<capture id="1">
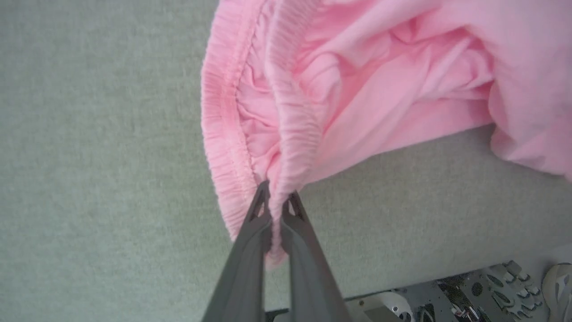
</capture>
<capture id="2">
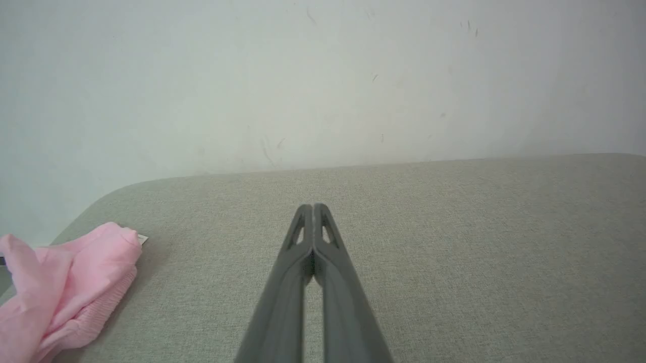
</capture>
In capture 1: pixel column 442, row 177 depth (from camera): 6.2 inches
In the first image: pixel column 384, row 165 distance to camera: 6.0 inches
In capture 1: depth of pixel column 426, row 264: 6.6 inches
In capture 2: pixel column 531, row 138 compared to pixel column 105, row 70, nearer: Pixel column 105, row 70
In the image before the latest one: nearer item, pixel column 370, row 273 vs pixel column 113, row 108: Pixel column 113, row 108
